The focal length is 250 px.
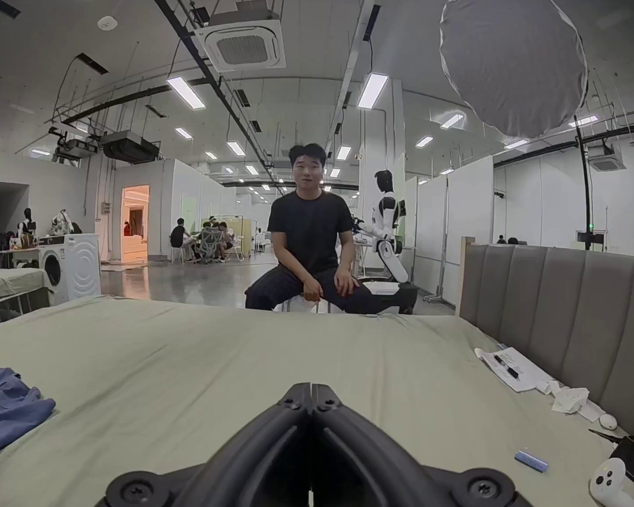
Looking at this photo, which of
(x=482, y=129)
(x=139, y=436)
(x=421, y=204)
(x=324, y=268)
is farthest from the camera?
(x=482, y=129)

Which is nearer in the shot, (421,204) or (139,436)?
(139,436)

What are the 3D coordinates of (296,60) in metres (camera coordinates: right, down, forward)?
(-0.443, -4.628, 4.945)

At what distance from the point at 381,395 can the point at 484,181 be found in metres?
2.743

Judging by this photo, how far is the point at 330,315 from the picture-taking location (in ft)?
3.443

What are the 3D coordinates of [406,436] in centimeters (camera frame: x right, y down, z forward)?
(15.5, 30.4, 33.3)

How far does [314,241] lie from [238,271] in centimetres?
446.4

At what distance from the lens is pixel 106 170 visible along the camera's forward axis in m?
5.658

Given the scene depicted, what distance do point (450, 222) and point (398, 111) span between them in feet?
14.199

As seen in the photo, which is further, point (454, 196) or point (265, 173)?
point (265, 173)

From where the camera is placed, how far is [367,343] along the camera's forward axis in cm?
75.5

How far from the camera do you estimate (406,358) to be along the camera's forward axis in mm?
641

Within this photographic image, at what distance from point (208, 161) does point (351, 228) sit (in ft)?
26.102

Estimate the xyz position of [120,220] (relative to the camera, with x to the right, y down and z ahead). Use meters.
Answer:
(-5.860, -1.151, 6.077)

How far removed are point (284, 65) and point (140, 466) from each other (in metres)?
4.177

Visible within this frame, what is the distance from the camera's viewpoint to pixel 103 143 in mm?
4778

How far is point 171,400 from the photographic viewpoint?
1.242 ft

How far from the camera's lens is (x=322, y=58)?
15.847ft

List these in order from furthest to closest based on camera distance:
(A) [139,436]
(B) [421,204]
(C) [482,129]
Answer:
(C) [482,129]
(B) [421,204]
(A) [139,436]

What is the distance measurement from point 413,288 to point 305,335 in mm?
2052

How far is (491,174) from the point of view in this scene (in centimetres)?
217.0

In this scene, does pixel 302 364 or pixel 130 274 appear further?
pixel 130 274

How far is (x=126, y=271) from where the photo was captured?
15.870 feet
